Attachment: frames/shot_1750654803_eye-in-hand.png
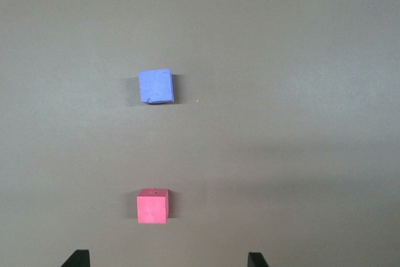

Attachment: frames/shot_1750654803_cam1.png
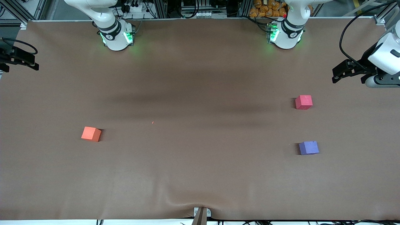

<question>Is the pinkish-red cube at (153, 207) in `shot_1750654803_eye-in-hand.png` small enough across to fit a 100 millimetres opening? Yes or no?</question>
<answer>yes</answer>
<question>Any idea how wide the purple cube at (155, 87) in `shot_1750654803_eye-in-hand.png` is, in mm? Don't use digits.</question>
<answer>sixty-four millimetres</answer>
